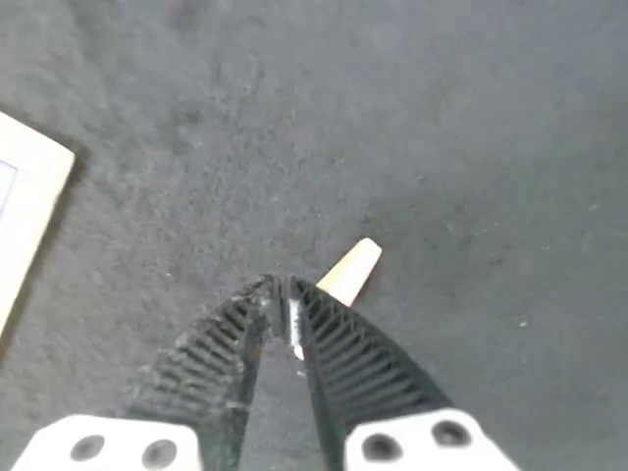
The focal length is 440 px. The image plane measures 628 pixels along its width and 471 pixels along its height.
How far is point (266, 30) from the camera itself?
0.14 m

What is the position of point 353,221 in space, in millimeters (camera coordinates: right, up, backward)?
(16, 3, -158)

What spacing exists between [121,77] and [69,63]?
16 millimetres

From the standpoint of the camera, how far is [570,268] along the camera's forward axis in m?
0.17

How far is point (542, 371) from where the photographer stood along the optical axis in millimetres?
184

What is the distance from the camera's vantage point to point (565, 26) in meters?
0.14

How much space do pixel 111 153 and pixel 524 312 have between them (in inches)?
6.37

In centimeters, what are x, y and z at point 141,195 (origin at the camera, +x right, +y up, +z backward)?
(-5.7, 1.1, -15.3)

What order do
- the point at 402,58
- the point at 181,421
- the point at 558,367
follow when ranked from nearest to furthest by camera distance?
the point at 181,421 → the point at 402,58 → the point at 558,367

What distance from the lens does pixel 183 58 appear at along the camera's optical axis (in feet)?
0.45

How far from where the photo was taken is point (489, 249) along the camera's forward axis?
16.4cm

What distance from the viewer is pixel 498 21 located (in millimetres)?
137

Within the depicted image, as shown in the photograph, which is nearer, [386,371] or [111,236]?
[386,371]

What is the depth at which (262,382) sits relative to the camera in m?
0.18

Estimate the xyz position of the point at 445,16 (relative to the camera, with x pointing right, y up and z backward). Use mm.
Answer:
(42, 65, -136)

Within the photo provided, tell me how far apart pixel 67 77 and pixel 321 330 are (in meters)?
0.11

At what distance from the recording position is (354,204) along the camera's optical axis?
6.15 inches

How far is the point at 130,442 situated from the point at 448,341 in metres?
0.14

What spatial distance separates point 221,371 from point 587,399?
0.17 metres

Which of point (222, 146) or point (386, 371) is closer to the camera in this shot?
point (386, 371)

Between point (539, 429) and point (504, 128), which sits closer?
point (504, 128)

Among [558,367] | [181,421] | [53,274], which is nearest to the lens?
[181,421]

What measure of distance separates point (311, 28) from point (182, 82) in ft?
0.14
